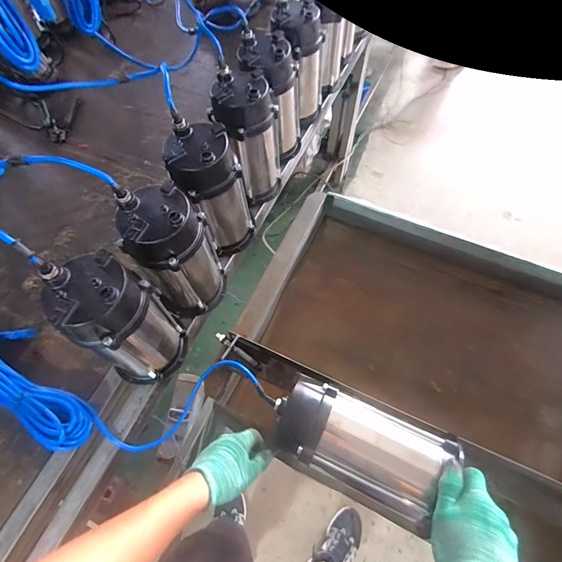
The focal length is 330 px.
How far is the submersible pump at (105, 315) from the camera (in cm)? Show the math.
Endpoints: (42, 264), (176, 370)
Physical size ≈ 28.0 cm
Size in the image = √((176 − 42)² + (370 − 264)²) = 171 px
Depth = focal length × physical size ÷ size in the image = 330 × 28.0 ÷ 171 = 54.0 cm
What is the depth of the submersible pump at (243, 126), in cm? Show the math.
Endpoints: (224, 64), (275, 196)
Physical size ≈ 30.8 cm
Size in the image = √((275 − 224)² + (196 − 64)²) = 142 px
Depth = focal length × physical size ÷ size in the image = 330 × 30.8 ÷ 142 = 71.6 cm
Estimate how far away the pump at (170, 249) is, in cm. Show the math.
Endpoints: (115, 192), (213, 309)
Physical size ≈ 27.7 cm
Size in the image = √((213 − 115)² + (309 − 192)²) = 153 px
Depth = focal length × physical size ÷ size in the image = 330 × 27.7 ÷ 153 = 59.7 cm
